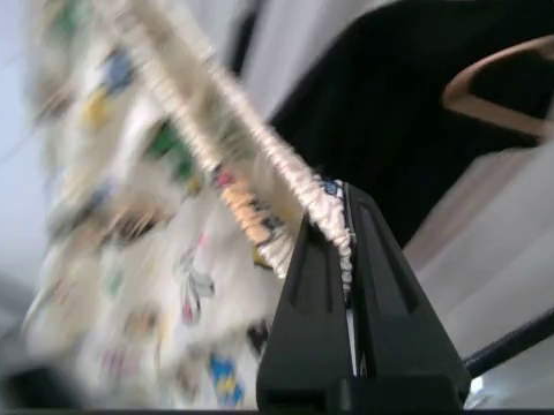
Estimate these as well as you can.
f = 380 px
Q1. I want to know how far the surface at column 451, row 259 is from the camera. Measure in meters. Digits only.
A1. 0.973

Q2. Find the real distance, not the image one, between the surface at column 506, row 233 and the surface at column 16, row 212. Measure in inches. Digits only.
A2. 50.3

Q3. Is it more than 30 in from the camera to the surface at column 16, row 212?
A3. yes

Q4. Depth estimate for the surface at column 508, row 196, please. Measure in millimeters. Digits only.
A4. 829

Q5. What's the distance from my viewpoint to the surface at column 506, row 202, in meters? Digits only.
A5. 0.836

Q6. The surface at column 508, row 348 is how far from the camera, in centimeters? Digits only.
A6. 53.8

